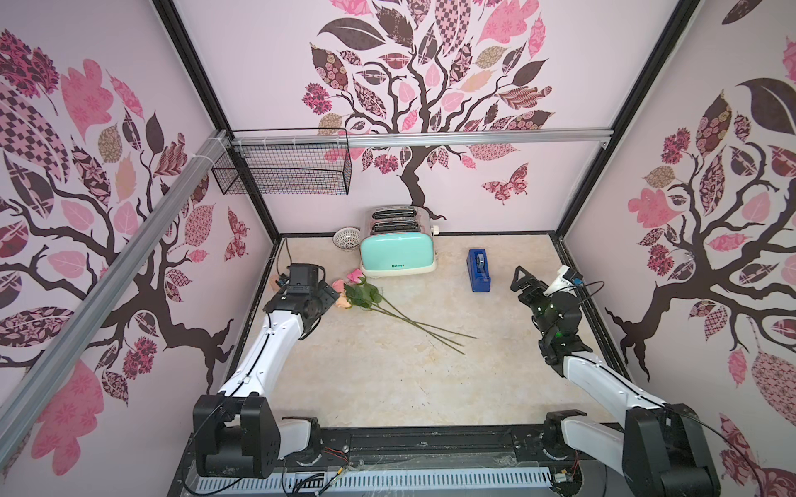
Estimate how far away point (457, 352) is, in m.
0.913
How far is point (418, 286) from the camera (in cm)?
108.0
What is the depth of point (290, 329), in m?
0.540
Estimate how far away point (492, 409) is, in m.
0.818
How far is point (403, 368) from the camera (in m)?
0.888
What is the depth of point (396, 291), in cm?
105.2
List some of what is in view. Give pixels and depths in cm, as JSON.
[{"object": "patterned ceramic bowl", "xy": [346, 237], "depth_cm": 119.0}]
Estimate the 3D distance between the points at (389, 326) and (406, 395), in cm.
21.7
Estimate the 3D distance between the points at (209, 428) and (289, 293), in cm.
29.1
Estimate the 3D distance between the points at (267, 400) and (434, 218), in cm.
92.7
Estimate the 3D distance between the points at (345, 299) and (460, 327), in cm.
38.7
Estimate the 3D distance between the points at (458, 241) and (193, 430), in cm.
100.2
